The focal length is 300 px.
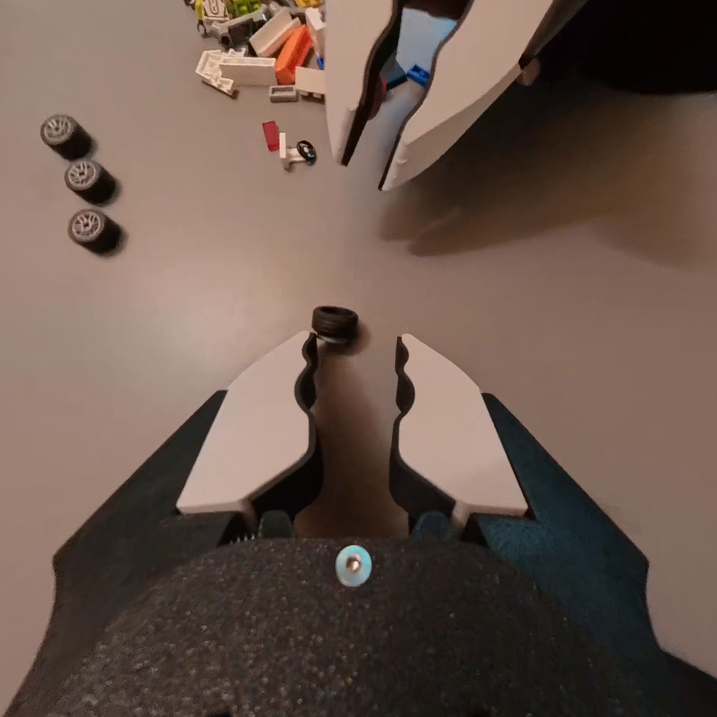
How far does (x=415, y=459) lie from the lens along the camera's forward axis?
0.235 ft

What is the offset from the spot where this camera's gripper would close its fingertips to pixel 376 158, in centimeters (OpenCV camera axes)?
(1.2, -10.4, 2.7)

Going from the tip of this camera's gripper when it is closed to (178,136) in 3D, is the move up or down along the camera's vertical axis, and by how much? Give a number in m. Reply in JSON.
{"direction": "up", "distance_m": 0.121}

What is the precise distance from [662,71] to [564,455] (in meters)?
0.22

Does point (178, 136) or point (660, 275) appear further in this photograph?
point (178, 136)

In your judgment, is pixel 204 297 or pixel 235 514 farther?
pixel 204 297

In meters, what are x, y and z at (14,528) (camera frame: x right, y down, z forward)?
(-0.159, 0.079, 0.139)

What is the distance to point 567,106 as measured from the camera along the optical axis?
0.573 ft

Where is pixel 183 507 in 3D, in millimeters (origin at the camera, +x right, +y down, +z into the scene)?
(-35, 30, 61)

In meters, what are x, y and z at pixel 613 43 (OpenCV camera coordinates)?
(0.141, -0.174, 0.166)

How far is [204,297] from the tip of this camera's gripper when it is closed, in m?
0.08

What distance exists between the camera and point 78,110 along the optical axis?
0.592ft

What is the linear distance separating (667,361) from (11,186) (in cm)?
36.4

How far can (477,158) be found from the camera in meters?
0.17

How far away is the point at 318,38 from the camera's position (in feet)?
0.57

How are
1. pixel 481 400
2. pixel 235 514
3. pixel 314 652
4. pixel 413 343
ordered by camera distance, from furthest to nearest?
pixel 413 343
pixel 481 400
pixel 235 514
pixel 314 652

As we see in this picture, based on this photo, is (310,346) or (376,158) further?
(376,158)

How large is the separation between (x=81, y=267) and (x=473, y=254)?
0.21 meters

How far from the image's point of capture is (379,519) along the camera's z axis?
13.7cm

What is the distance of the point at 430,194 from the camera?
0.17 m

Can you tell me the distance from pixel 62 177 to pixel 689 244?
345mm

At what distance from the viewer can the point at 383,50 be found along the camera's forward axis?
0.10m

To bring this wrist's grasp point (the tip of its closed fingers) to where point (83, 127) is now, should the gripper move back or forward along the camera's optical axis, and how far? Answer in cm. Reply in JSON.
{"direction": "forward", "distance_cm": 3.5}

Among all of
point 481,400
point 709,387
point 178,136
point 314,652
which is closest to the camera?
point 314,652

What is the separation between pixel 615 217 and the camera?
16.1 centimetres

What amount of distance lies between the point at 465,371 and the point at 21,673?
9.29 inches

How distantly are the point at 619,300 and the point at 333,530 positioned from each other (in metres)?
0.18
